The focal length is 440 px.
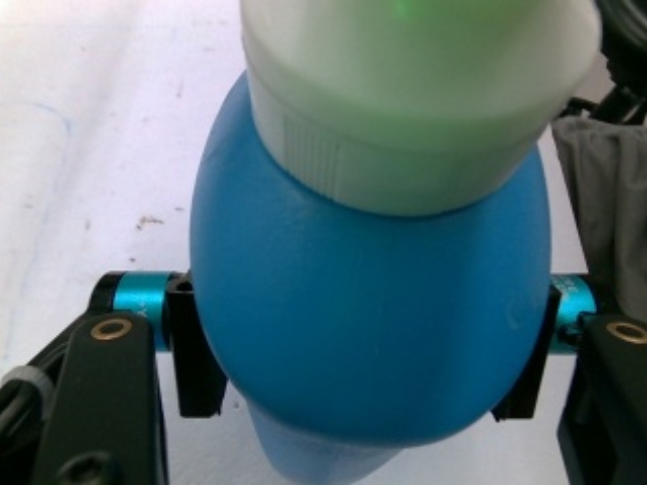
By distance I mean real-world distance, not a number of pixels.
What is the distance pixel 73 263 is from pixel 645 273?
1.077 ft

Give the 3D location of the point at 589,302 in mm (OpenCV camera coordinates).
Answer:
(51, 12, 87)

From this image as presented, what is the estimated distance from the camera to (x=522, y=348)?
74 mm

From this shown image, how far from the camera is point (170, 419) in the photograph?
0.657 feet

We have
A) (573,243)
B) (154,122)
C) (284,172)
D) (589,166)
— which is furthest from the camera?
(589,166)

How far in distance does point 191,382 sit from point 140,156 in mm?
208

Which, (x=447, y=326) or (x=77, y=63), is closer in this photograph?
(x=447, y=326)

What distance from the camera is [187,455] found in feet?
0.638

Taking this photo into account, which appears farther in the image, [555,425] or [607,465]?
[555,425]

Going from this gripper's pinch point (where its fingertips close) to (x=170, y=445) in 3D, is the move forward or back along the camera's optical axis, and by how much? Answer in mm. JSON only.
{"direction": "forward", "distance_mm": 82}

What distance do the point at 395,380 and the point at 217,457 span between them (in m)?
0.159

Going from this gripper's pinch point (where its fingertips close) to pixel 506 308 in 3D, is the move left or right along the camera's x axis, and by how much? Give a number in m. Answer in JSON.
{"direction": "right", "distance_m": 0.025}

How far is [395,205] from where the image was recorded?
6.1 cm

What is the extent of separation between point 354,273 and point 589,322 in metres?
0.045

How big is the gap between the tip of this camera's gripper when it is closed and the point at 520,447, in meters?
0.152

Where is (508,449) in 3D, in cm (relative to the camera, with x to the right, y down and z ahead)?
(8.4, 9.5, 20.3)

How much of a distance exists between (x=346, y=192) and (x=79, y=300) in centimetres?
21.1

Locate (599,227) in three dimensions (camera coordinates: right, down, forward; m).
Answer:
(0.179, -0.010, 0.292)

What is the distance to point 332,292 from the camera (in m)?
0.065

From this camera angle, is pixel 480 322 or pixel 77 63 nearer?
pixel 480 322

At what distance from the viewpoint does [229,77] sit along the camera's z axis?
0.952 feet

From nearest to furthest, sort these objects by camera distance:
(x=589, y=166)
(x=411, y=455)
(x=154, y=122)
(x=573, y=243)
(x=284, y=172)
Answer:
(x=284, y=172), (x=411, y=455), (x=573, y=243), (x=154, y=122), (x=589, y=166)

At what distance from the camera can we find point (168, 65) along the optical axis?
293 millimetres

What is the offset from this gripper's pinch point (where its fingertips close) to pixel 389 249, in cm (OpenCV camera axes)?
(0.5, -0.6, -4.9)

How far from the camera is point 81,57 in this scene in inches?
11.54

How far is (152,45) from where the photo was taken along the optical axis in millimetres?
300

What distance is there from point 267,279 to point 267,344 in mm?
10
